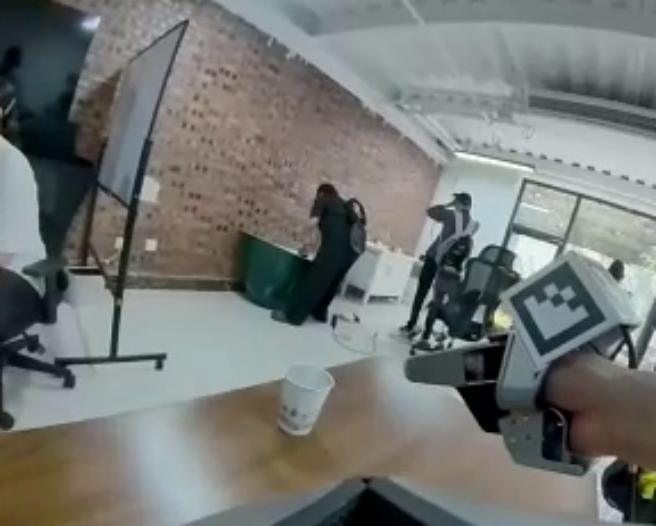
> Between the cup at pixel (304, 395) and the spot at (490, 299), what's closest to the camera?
the cup at pixel (304, 395)
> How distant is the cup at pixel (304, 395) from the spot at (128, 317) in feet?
7.2 feet
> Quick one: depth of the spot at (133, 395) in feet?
4.8 feet
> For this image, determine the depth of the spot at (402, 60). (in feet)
11.2 feet
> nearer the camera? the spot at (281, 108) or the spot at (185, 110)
the spot at (185, 110)
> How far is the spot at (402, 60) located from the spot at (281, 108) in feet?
4.7 feet
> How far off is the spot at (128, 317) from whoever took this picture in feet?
7.2 feet
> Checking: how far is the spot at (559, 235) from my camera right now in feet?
14.1 feet
